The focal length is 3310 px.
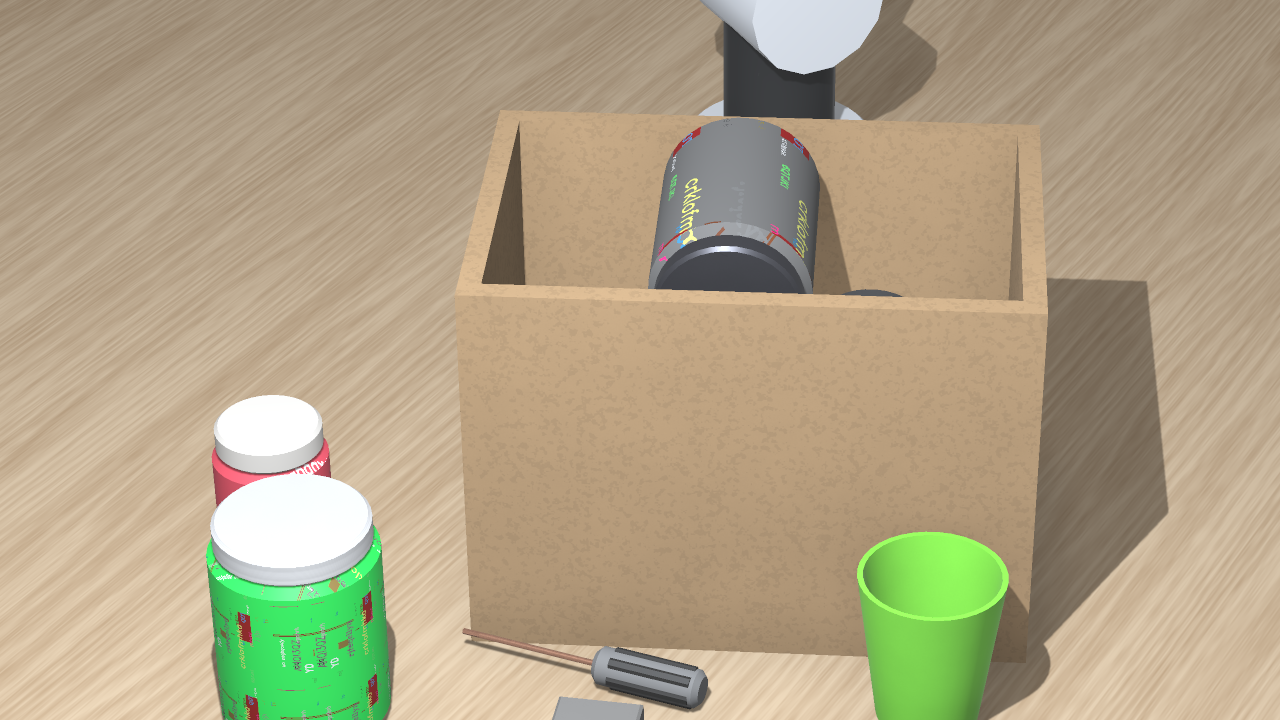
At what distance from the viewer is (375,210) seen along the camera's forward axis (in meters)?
2.200

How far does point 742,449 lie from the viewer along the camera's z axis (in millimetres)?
1719

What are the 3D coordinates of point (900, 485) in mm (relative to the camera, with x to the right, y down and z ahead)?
(136, 65, 1723)

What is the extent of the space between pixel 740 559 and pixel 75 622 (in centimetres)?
37.1

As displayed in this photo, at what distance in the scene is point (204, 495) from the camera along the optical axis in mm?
1921

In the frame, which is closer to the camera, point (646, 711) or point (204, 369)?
point (646, 711)

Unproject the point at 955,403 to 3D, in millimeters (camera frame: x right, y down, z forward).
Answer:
(161, 22, 1693)

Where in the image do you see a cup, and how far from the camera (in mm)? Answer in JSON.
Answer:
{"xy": [930, 623], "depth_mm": 1667}

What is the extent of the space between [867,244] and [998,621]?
0.874ft

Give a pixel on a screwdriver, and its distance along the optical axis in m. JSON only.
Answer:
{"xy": [631, 672], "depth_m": 1.745}

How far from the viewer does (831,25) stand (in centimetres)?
212.2

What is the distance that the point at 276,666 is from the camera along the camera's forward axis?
5.517ft

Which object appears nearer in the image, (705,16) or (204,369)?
(204,369)

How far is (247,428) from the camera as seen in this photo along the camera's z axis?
1.761 meters

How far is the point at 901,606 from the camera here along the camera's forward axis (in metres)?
1.742

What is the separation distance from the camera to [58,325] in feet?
6.830

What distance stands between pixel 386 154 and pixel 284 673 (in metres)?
0.655

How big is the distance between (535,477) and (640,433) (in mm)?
63

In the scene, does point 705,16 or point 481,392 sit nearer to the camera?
point 481,392
